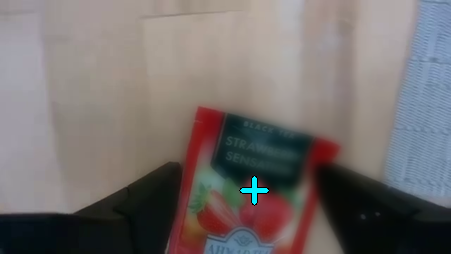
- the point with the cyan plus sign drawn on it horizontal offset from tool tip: Right 0.2 centimeters.
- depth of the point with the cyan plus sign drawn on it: 10.3 centimeters.
